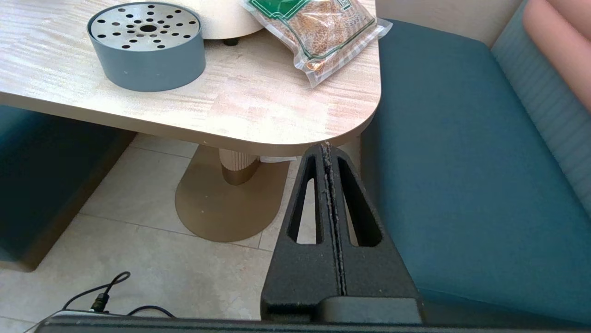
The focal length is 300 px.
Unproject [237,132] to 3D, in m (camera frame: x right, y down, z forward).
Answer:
(-0.064, -0.039, 0.310)

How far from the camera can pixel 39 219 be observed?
789 millimetres

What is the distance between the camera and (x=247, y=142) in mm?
305

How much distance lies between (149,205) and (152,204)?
0.036 feet

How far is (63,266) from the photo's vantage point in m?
0.855

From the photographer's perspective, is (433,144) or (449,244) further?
(433,144)

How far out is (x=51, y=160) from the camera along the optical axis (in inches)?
30.21

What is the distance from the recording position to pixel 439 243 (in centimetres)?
60.3

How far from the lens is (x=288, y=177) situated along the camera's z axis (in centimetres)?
115.7

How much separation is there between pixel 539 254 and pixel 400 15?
1007 mm

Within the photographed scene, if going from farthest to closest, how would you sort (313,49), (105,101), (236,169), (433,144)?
1. (236,169)
2. (433,144)
3. (313,49)
4. (105,101)

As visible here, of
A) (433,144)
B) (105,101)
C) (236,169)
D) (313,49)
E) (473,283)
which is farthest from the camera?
(236,169)

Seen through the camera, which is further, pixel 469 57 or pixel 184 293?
pixel 469 57

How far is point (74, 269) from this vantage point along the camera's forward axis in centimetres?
85.4

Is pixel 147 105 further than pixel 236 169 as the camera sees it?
No

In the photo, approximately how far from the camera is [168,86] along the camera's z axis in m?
0.339

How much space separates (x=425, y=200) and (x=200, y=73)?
0.544m

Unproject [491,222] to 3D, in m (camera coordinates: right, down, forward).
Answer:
(0.429, 0.118, 0.648)

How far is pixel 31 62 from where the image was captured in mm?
340

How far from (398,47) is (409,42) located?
7.5 centimetres

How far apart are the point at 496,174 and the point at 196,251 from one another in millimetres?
882

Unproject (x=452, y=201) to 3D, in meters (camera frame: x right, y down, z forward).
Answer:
(0.354, 0.074, 0.672)

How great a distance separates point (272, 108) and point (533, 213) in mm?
694
